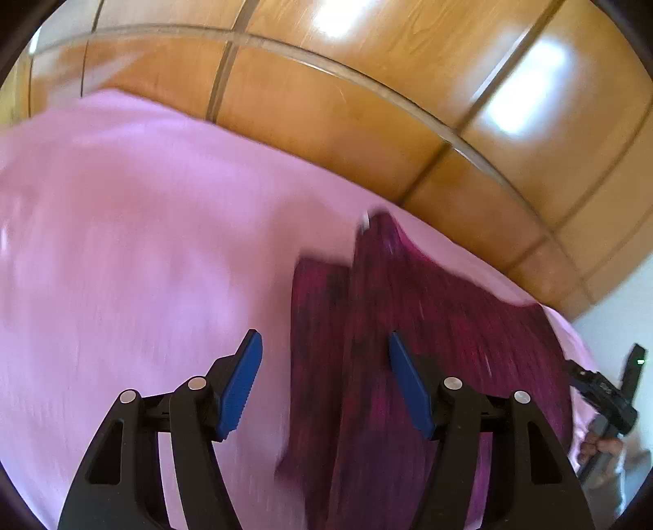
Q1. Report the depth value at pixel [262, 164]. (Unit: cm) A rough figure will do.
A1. 30 cm

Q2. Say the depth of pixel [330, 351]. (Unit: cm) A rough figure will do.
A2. 16 cm

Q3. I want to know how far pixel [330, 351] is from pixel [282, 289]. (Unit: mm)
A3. 68 mm

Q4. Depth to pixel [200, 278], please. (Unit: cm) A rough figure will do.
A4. 17 cm

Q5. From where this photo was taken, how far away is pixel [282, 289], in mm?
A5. 204 mm

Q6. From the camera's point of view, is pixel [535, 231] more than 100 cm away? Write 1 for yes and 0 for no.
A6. 0

